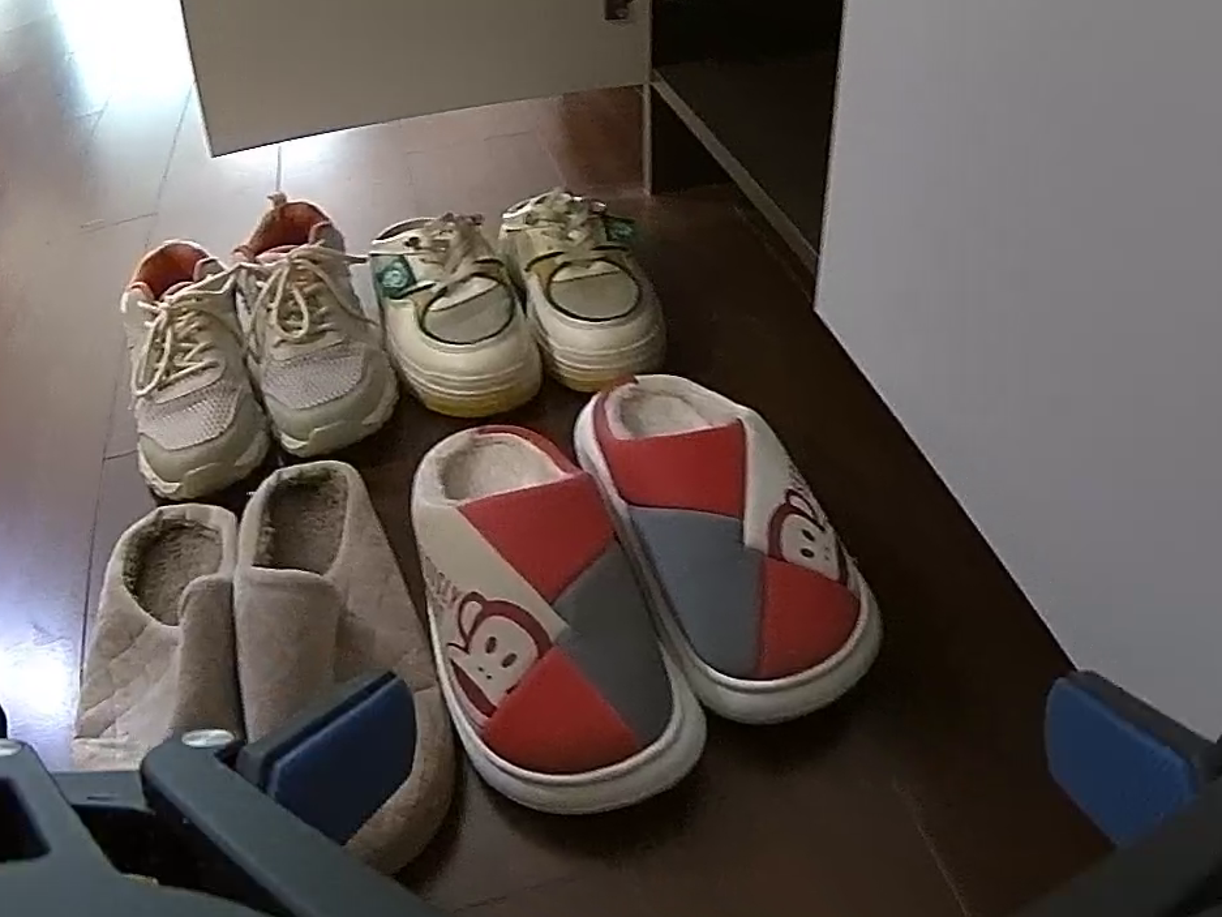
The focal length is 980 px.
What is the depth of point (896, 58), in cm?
43.8
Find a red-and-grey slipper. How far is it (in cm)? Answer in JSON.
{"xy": [768, 617], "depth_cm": 51.4}
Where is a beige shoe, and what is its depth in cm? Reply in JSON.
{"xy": [326, 612], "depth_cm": 49.8}
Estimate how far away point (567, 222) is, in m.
0.765
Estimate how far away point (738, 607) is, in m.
0.515
